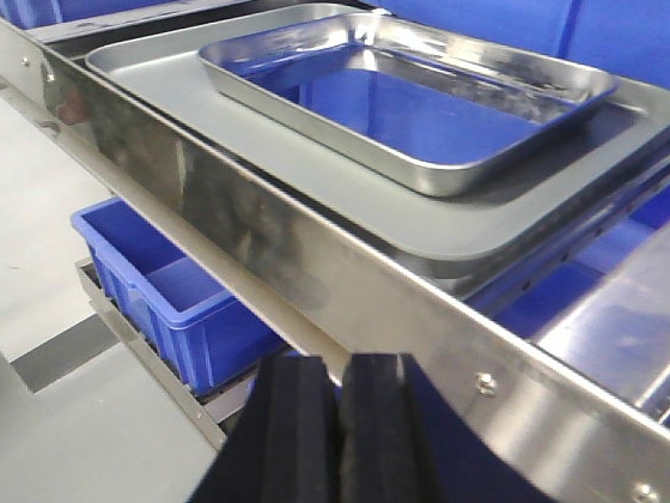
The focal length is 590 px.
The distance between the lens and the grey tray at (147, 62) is 19 inches.
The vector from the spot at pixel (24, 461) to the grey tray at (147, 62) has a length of 46 inches.
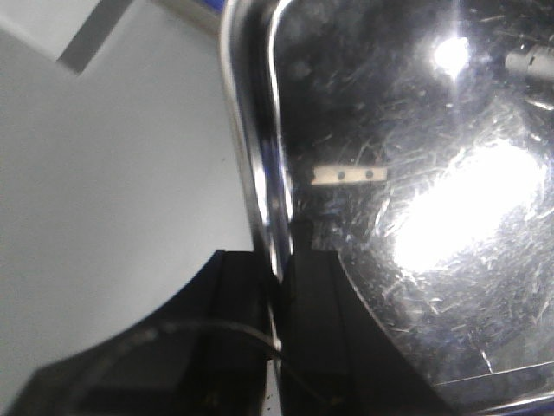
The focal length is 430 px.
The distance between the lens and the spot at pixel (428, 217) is 6 inches.
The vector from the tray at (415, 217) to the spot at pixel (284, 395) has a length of 3 inches.
